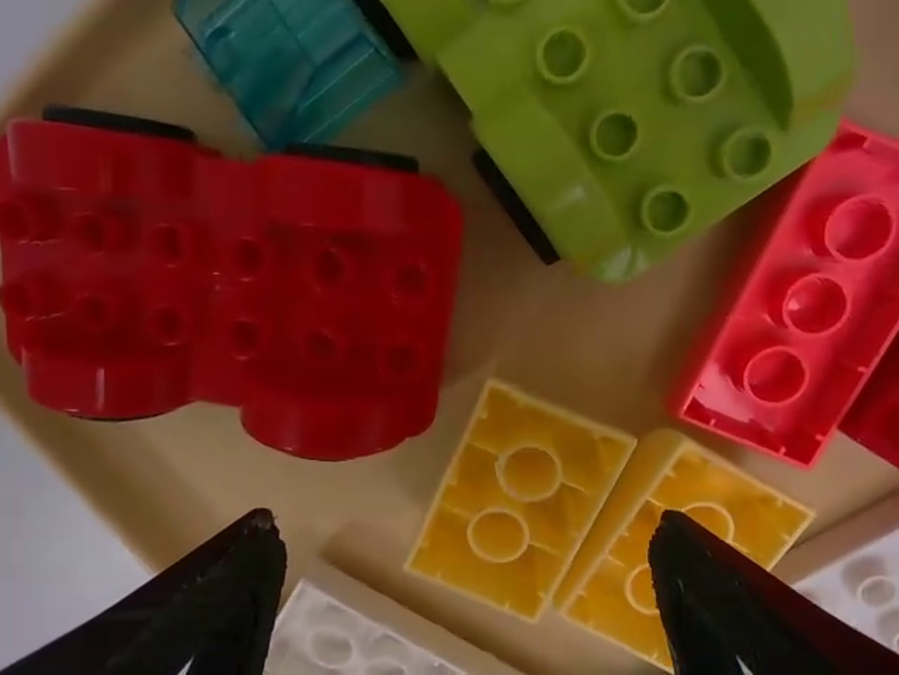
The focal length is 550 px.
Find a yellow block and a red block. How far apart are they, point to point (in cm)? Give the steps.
Yellow block: pixel (535, 470), depth ≈ 11.5 cm
Red block: pixel (278, 287), depth ≈ 10.4 cm
Offset across the image ≈ 6.3 cm
Depth offset = 11.5 - 10.4 = 1.1 cm
Distance = √(offset across the image² + depth offset²) = √(6.3² + 1.1²) = 6.4 cm
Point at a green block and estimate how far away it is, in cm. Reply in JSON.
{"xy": [635, 120], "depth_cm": 9.5}
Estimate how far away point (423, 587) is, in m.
0.15
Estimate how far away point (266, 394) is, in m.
0.10
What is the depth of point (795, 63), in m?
0.09
